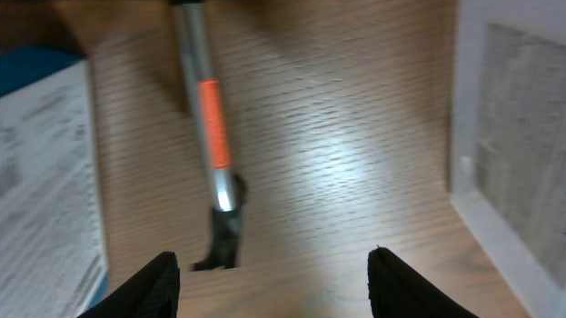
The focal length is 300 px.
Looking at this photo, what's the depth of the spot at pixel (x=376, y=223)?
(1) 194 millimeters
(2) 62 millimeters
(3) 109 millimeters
(1)
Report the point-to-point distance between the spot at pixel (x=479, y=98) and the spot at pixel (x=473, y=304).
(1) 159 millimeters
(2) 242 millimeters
(2)
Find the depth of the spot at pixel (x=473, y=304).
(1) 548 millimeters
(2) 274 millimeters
(2)
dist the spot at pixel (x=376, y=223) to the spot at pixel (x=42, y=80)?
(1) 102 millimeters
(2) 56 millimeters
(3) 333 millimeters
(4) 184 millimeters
(4)
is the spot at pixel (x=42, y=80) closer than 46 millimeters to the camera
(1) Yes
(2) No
(2)
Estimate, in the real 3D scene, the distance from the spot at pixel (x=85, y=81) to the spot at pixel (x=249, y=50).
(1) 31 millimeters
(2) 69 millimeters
(2)
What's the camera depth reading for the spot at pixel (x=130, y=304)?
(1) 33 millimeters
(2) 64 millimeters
(2)
